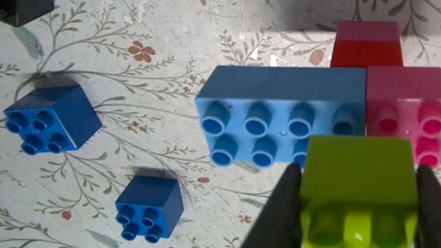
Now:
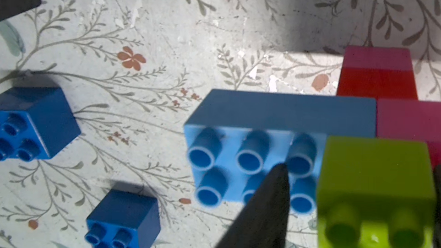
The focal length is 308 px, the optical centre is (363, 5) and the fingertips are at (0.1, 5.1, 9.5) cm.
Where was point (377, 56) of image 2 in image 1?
[366, 29]
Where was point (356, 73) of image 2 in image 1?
[347, 46]
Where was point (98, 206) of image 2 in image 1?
[124, 192]
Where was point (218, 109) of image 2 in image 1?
[224, 83]
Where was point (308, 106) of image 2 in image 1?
[305, 78]
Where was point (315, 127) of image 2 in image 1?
[312, 96]
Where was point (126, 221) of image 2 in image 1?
[151, 202]
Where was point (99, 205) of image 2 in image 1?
[125, 191]
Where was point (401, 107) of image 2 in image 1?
[389, 74]
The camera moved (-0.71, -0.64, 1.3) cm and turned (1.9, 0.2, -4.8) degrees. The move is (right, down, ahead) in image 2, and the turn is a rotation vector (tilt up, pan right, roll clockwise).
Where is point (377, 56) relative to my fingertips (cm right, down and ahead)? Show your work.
In image 1: (366, 29)
Lens distortion: small, but non-square pixels can throw off triangulation
Depth ≈ 14.5 cm
Right of the camera ≈ 0.7 cm
Down from the camera ≈ 2.2 cm
Offset = (right, down, depth) - fingertips = (0.7, 2.2, 14.5) - (0.1, 5.1, 9.5) = (0.6, -2.9, 5.0) cm
If I closed now, would that point be between the fingertips? no
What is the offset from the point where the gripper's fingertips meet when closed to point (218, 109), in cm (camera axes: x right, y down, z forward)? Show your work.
In image 1: (224, 83)
Lens distortion: small
Without the rotation = (224, 83) rotated by (-1.9, -0.2, 4.8) degrees = (215, 82)
Shift in y = 82 - 109 = -27 px
Pixels from centre = 82 - 5 = 77 px
Depth = (focal length × move down - pixels from centre × move ahead) / shift = (308 × (-0.64) - 77 × 1.3) / (-27) = (-197.12 - 100.1) / (-27) = -297.22 / (-27) = 11.0 cm
Right of the camera ≈ -5.2 cm
Down from the camera ≈ 3.5 cm
Offset = (right, down, depth) - fingertips = (-5.2, 3.5, 11.0) - (0.1, 5.1, 9.5) = (-5.3, -1.6, 1.5) cm
If I closed now, would that point be between the fingertips? no
